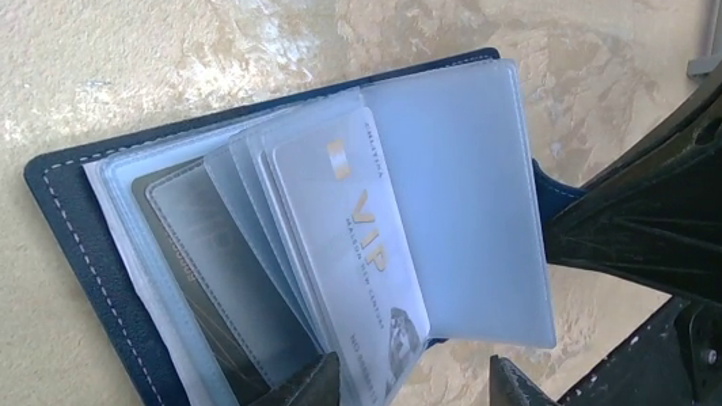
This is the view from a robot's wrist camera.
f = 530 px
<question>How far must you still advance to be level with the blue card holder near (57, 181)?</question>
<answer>About 0.021 m</answer>
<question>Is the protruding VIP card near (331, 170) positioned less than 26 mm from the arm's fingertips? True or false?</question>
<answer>False</answer>
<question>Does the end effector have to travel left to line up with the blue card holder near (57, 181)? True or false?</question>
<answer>True</answer>
